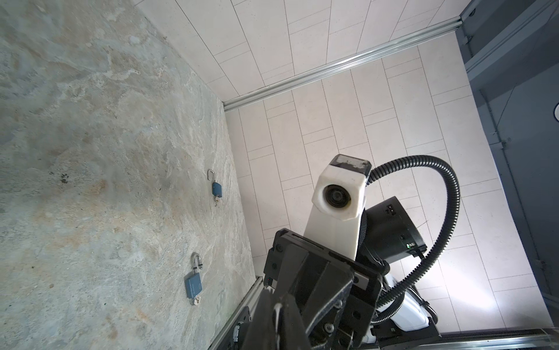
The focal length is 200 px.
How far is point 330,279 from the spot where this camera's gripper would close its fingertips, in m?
0.08

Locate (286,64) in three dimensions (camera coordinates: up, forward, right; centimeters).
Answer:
(44.3, 75.7, 6.6)

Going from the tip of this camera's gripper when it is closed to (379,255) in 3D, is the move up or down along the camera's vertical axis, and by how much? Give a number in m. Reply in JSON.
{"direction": "down", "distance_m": 0.022}

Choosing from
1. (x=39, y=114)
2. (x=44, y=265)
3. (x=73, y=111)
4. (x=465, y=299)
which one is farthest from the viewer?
(x=465, y=299)

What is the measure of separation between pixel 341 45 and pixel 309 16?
0.661 feet

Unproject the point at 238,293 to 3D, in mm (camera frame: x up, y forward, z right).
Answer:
(-306, 602, -96)

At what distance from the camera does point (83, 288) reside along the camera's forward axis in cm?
22.8

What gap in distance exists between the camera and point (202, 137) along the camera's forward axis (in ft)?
1.95

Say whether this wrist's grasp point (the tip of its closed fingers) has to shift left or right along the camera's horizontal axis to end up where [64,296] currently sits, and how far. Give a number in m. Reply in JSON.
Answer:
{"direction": "left", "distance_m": 0.221}

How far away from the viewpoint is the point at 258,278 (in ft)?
2.64

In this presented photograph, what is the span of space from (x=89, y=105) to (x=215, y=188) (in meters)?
0.34

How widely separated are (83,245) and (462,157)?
3.474ft

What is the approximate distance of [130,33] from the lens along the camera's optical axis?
1.310 ft

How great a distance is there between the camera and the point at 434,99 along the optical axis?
740mm

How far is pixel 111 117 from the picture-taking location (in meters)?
0.31

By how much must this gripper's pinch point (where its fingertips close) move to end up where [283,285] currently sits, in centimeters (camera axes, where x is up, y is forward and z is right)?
(-1.9, 5.4, 1.1)

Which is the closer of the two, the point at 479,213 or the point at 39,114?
the point at 39,114

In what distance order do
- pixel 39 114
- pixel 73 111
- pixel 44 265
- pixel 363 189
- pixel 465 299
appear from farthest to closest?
pixel 465 299, pixel 73 111, pixel 39 114, pixel 44 265, pixel 363 189

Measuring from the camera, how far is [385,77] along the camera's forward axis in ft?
2.56

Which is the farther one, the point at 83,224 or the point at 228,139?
the point at 228,139

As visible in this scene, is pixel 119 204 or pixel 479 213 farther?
pixel 479 213

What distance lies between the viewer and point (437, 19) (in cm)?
70.3

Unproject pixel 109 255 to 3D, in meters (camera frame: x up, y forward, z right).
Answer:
(-0.086, 0.264, -0.217)

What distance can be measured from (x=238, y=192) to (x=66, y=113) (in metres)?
0.56

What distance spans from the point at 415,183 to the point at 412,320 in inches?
21.75

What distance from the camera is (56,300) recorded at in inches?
8.01

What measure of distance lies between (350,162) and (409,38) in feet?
2.96
